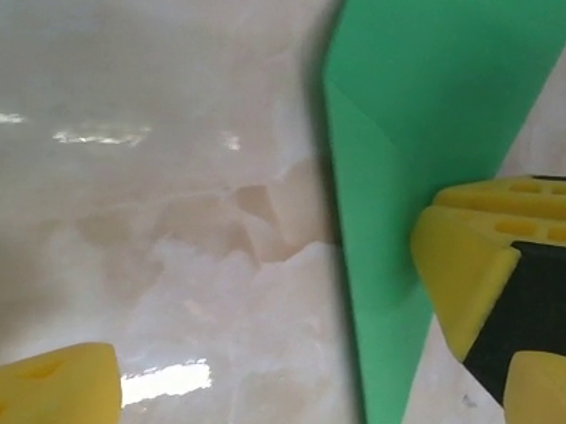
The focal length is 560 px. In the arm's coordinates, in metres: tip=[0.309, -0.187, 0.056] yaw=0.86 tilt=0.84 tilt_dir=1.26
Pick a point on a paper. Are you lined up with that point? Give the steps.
Paper: pixel (448, 96)
Going straight down, the gripper lands at: (177, 303)
Offset right in the picture ≈ 0.097 m
Offset up in the picture ≈ 0.044 m
Picture right, in the arm's axes = (cos(yaw), sin(yaw)) = (cos(0.86), sin(0.86)) = (0.652, 0.758)
Picture up, in the arm's axes = (-sin(yaw), cos(yaw)) = (-0.758, 0.652)
Move = offset right × picture right + offset up × picture up = 0.097 × (0.652, 0.758) + 0.044 × (-0.758, 0.652) = (0.030, 0.102) m
Goal = tip + move = (0.309, -0.187) + (0.030, 0.102) = (0.339, -0.085) m
Distance to move = √(0.030² + 0.102²) = 0.106 m
Lined up (within 0.02 m)? 0.106 ≥ 0.02, so no
